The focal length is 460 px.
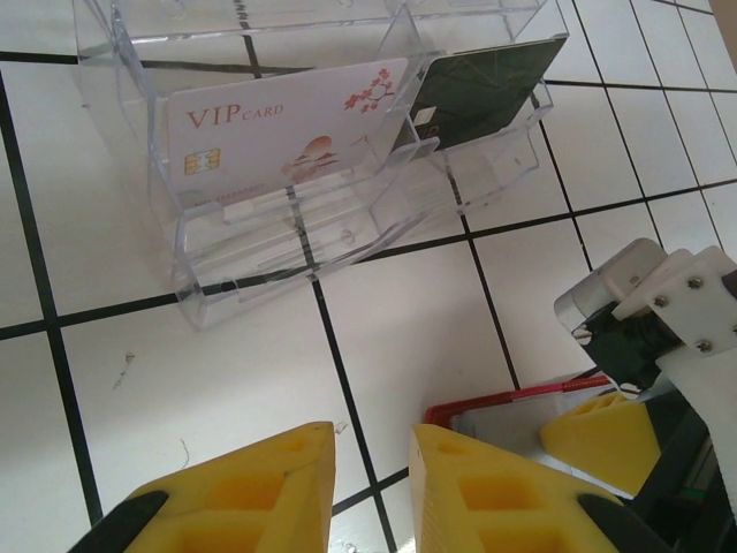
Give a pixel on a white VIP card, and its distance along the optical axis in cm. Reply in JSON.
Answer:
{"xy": [288, 127], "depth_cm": 15.0}

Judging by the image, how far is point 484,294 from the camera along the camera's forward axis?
0.253m

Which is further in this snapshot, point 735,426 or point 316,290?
point 316,290

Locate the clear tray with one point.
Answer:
(299, 242)

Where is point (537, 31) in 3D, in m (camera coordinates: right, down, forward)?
(0.129, -0.187, 0.341)

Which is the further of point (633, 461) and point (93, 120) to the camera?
point (633, 461)

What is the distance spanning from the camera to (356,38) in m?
0.250

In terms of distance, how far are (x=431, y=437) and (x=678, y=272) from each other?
0.086 m

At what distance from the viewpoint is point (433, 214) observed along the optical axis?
24.6cm

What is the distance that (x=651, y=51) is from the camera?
0.429m

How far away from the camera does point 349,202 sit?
221mm

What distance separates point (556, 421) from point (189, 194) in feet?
0.647

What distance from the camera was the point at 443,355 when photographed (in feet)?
0.755

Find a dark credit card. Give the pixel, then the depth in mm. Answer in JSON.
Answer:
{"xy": [484, 81], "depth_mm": 198}

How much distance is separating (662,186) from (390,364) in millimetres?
315

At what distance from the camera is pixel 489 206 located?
0.889 feet

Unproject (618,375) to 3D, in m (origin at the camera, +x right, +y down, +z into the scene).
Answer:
(0.075, 0.028, 0.134)

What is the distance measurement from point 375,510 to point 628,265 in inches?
5.53

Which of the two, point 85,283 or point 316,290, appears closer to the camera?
point 85,283

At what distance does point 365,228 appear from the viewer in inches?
8.77
